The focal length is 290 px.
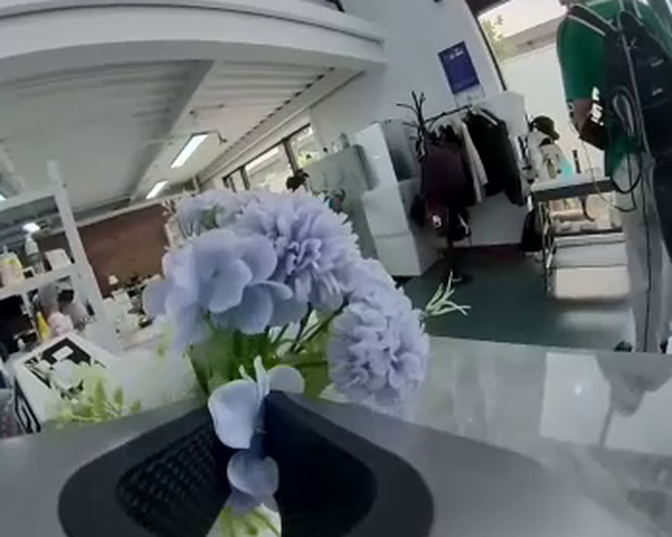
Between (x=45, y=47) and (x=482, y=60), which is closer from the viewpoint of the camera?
(x=45, y=47)

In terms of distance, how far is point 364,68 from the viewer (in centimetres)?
292.2

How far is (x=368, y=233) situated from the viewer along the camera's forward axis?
3484mm

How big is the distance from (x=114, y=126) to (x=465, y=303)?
3.871m

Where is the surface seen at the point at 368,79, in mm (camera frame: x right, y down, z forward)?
(480, -2196, 3129)

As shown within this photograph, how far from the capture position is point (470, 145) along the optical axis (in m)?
2.446

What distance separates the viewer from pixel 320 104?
146.14 inches

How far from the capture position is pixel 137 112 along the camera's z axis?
2347 mm

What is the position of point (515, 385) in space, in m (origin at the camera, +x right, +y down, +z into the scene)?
(0.300, 0.190, 0.456)

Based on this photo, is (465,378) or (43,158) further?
(43,158)

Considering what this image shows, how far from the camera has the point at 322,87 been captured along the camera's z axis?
3465 millimetres

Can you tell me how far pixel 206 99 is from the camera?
278.5 centimetres

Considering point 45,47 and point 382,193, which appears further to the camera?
point 382,193

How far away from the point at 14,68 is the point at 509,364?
2.342 meters

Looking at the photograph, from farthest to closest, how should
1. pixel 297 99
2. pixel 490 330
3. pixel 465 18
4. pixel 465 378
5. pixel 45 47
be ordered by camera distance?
pixel 297 99 → pixel 465 18 → pixel 490 330 → pixel 45 47 → pixel 465 378

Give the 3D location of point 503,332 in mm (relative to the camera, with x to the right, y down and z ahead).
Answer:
(1092, 408, 1853)

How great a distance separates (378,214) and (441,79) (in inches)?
60.88

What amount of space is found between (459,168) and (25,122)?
3.778 meters

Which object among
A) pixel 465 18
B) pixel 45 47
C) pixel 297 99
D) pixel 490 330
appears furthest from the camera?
pixel 297 99

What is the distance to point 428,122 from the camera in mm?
2725

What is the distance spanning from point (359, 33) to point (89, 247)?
585.5 cm

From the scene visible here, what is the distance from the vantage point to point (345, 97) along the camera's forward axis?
3408mm

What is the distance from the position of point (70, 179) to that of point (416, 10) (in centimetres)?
497.8
